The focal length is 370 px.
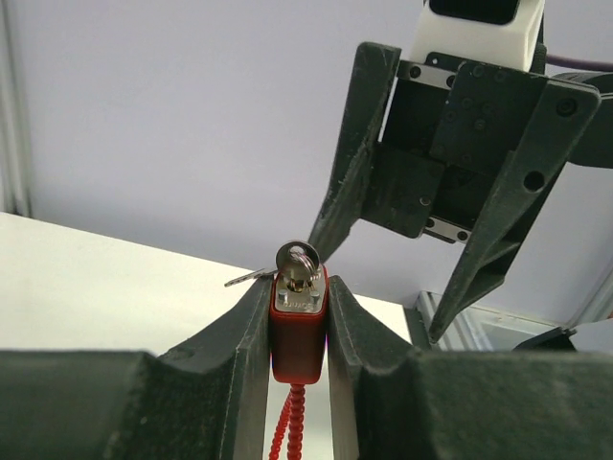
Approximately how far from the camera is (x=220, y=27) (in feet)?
1.688

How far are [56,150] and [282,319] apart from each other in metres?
0.665

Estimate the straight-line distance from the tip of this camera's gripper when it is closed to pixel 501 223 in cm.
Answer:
8.7

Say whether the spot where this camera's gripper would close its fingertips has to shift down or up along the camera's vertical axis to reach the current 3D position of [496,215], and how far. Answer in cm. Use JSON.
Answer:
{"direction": "up", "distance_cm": 2.7}

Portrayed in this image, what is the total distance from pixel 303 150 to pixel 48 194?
1.492 feet

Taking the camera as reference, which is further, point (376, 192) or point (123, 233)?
point (123, 233)

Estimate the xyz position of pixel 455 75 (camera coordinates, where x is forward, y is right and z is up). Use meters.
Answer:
(0.176, 0.070, 0.076)

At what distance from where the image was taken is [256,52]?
0.526m

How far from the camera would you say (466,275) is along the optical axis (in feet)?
0.494

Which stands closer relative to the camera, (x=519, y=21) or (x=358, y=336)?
(x=358, y=336)

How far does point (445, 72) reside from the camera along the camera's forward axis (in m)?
0.180

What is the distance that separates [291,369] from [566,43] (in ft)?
1.908

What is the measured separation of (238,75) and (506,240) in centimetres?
47.3

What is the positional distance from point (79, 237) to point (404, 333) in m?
0.534

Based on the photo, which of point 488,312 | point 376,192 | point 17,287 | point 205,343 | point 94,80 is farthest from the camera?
point 488,312

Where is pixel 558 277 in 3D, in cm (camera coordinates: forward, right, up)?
(64.9, 44.1, -7.4)

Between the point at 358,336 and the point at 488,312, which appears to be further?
the point at 488,312

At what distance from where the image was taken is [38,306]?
448 mm

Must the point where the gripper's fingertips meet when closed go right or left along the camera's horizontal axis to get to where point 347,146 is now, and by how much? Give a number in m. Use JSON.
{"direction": "right", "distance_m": 0.023}

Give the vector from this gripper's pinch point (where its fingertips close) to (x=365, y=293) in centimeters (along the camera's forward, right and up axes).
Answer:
(54.2, 10.9, -8.9)

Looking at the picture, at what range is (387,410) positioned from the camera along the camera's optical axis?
2.06 inches

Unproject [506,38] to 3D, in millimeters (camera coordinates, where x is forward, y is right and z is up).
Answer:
(163, 87, 87)

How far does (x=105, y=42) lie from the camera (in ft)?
1.753

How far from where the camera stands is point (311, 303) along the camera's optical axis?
0.116m

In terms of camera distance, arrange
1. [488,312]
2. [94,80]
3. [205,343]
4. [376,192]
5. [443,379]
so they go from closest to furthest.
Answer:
[443,379], [205,343], [376,192], [94,80], [488,312]

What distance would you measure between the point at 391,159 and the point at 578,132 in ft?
0.288

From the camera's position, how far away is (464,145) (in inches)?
7.31
